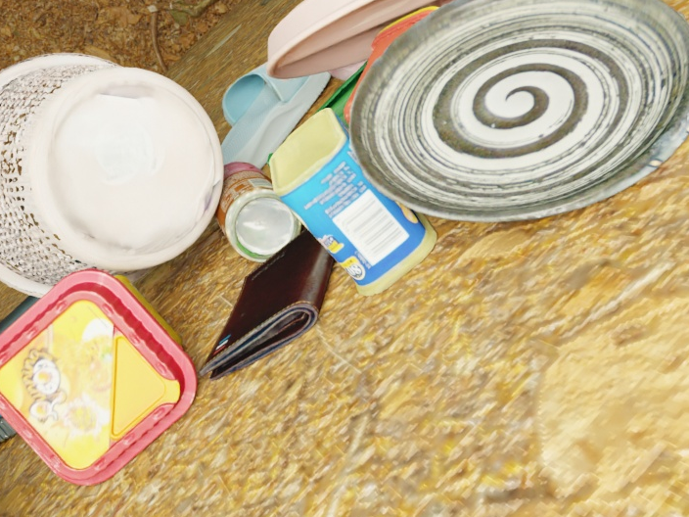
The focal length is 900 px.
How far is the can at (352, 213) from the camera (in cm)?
54.0
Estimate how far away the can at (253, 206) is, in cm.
72.8
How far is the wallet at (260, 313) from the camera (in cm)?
59.9
